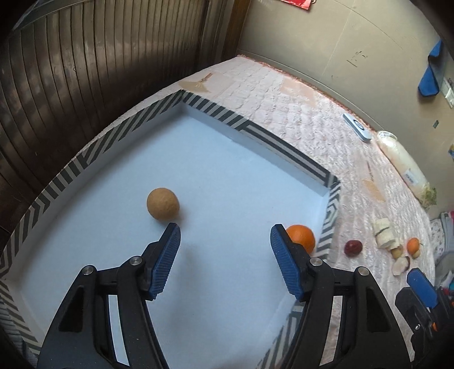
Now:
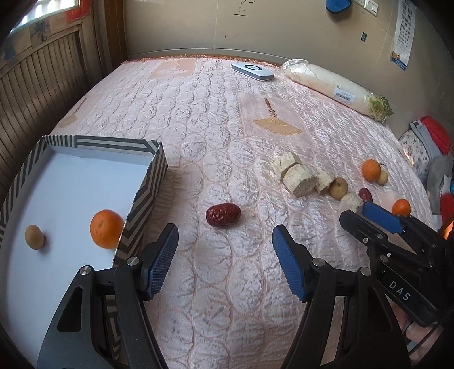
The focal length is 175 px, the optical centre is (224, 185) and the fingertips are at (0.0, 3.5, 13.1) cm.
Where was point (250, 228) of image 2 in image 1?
[360, 261]
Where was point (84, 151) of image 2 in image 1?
[245, 139]
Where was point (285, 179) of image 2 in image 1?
[380, 235]
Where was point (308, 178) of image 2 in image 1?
[392, 239]
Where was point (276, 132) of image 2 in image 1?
[373, 195]
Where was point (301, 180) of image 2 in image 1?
[389, 240]
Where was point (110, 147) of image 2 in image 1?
[288, 157]
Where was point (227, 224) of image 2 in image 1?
[354, 254]
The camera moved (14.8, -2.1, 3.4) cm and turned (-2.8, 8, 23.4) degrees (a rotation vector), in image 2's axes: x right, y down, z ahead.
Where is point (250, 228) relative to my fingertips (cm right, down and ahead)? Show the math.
In image 1: (360, 261)
Lens distortion: too large to triangulate
Depth by eye ≈ 14.9 cm
Right of the camera ≈ 2.3 cm
Down from the camera ≈ 3.8 cm
Offset = (right, down, depth) − fingertips = (2.3, 3.8, 14.9) − (0.0, 3.5, 13.1) = (2.3, 0.3, 1.8) cm
If I closed now, would that point be between the fingertips? no
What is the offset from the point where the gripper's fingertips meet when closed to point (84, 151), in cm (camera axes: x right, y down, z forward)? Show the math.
In image 1: (245, 139)
Lens distortion: too large to triangulate
Depth by eye ≈ 16.4 cm
Right of the camera ≈ -17.4 cm
Down from the camera ≈ -4.2 cm
Offset = (right, down, depth) − fingertips = (-17.4, -4.2, 16.4) − (0.0, 3.5, 13.1) = (-17.4, -7.7, 3.3) cm
If I closed now, would that point be between the fingertips? no
